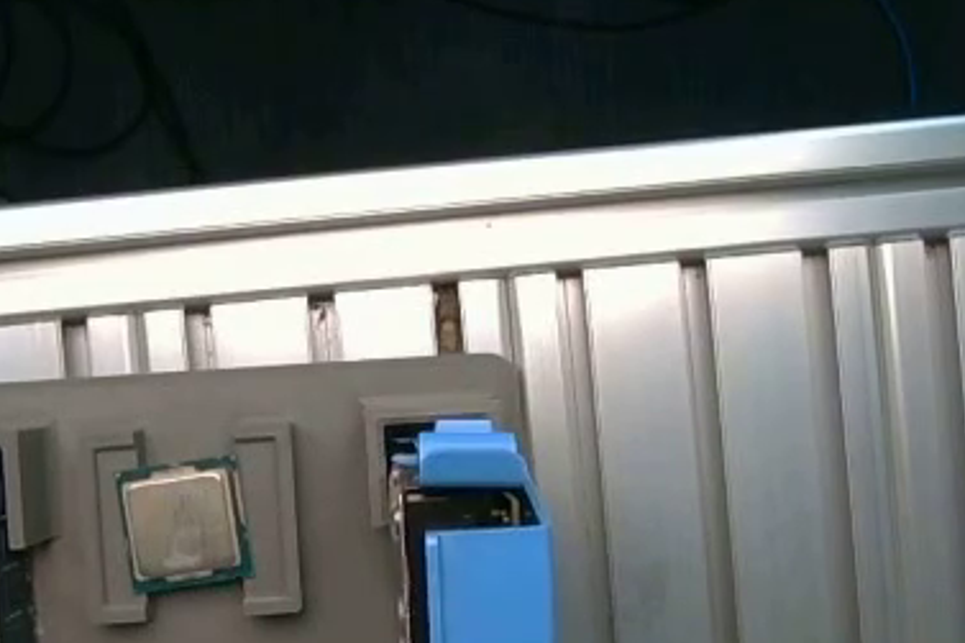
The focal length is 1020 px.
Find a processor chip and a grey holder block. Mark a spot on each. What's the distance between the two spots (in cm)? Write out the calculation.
Processor chip: at (183, 508), depth ≈ 30.4 cm
Grey holder block: at (262, 441), depth ≈ 30.9 cm
Difference in the image plane ≈ 3.0 cm
Depth difference = 30.9 - 30.4 = 0.5 cm
Distance = √(difference in the image plane² + depth difference²) = √(3.0² + 0.5²) = 3.0 cm
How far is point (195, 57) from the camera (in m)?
1.133
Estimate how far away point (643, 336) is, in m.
0.325
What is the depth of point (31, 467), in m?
0.301
